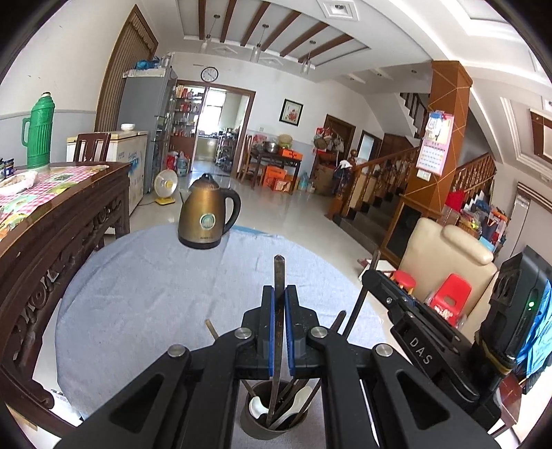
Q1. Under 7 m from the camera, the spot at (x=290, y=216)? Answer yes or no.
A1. Yes.

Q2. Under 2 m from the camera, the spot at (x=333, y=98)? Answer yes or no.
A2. No.

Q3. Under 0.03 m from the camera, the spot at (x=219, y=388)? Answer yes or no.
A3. No.

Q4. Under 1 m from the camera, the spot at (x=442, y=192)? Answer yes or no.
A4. No.

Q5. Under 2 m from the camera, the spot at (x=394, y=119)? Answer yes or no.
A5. No.

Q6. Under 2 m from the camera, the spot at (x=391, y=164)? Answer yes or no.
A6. No.

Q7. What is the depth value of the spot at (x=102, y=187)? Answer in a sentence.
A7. That's 0.52 m.

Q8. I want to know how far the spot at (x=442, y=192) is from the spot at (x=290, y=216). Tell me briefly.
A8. About 2.12 m.

